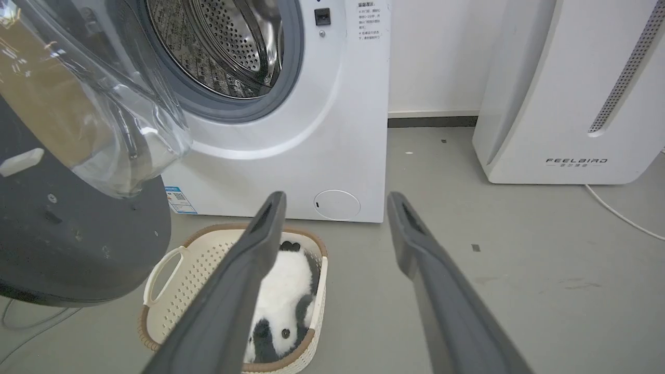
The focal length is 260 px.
is the spot at pixel (238, 200) nearer to camera compared to the spot at pixel (258, 54)
Yes or no? yes
is the spot at pixel (183, 87) nearer to camera compared to the spot at pixel (311, 306)
Yes or no? no
is the spot at pixel (211, 285) nearer to camera compared to the spot at pixel (448, 203)
Yes or no? yes
Now find how far the spot at pixel (211, 285) is from the spot at pixel (183, 87). Tell me briefly. I'd say 0.581 meters.
What's the straight distance from the spot at pixel (448, 203) over to the spot at pixel (258, 54)? Tell me briefly. I'd say 0.711 meters.
What's the camera depth reading for the spot at pixel (473, 49)? Tell me briefly. Close to 0.780 meters.
